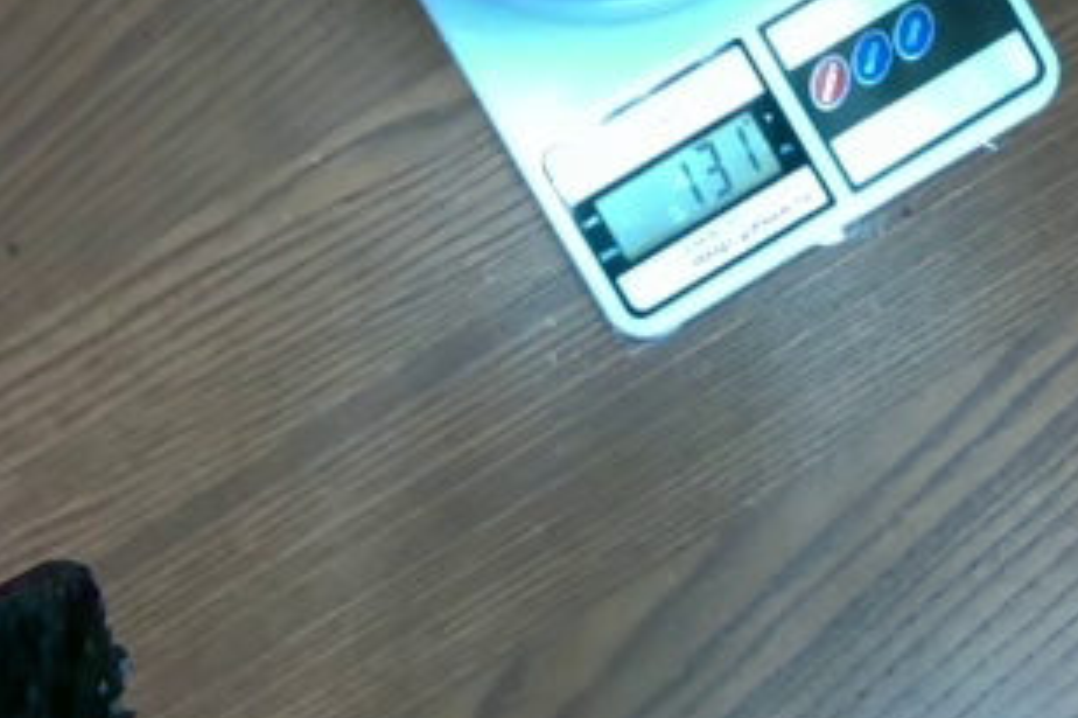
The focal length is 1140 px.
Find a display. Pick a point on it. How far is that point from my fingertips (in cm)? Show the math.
Where the fingertips would meet: at (660, 629), depth ≈ 9.5 cm
Display: at (726, 166), depth ≈ 33.2 cm
Forward = object depth - fingertip depth = 33.2 - 9.5 = 23.7 cm
Right of the fingertips ≈ 1.7 cm
Down from the fingertips ≈ -5.1 cm
Total distance = √(forward² + right² + down²) = √(23.7² + 1.7² + (-5.1)²) = 24.3 cm
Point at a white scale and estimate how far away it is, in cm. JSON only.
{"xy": [733, 82], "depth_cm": 33.1}
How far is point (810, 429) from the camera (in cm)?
34.3
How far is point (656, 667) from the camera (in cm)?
33.8
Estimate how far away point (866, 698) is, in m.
0.337
